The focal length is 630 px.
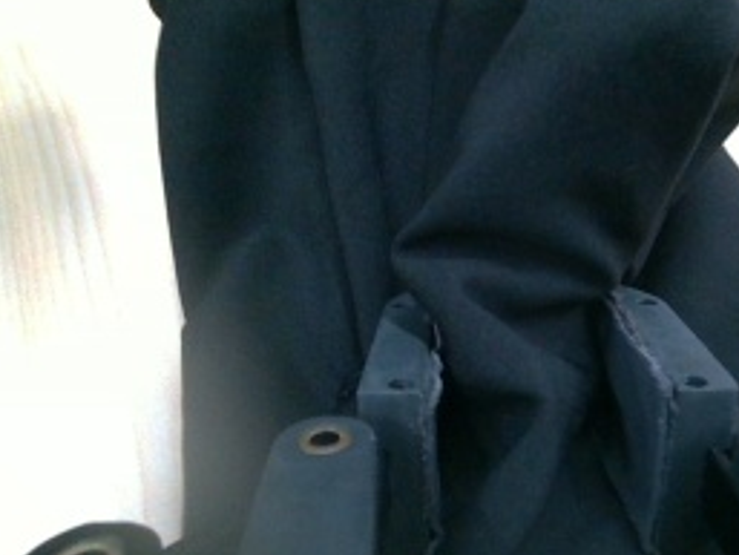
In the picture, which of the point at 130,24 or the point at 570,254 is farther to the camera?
the point at 130,24

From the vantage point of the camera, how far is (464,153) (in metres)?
0.087

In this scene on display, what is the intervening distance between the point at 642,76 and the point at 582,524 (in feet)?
0.206

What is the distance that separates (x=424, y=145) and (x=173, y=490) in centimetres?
8.7

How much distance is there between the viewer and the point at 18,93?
0.772ft

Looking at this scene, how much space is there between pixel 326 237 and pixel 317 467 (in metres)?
0.074

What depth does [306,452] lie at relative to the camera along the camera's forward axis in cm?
6.8

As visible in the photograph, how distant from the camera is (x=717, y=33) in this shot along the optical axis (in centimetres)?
7.3

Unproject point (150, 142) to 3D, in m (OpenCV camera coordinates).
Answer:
(-0.067, -0.042, 0.210)

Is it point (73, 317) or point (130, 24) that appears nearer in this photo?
point (73, 317)

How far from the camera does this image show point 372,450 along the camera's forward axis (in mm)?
67

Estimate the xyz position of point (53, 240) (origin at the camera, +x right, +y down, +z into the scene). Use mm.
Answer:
(-88, -10, 193)

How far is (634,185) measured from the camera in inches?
3.38

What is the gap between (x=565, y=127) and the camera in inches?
3.17

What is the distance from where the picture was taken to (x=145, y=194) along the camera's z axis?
19.8 cm

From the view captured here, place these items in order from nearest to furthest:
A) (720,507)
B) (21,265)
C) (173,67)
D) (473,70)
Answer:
(720,507), (473,70), (173,67), (21,265)

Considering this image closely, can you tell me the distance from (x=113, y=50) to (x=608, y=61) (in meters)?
0.212

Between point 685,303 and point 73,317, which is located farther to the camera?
point 73,317

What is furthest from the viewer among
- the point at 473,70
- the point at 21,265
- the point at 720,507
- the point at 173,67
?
the point at 21,265

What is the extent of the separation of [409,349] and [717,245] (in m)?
0.096

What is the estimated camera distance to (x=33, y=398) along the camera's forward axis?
16.3 centimetres

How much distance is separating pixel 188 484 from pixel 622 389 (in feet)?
0.261

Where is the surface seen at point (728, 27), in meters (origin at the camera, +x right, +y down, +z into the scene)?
(0.044, -0.031, 0.072)
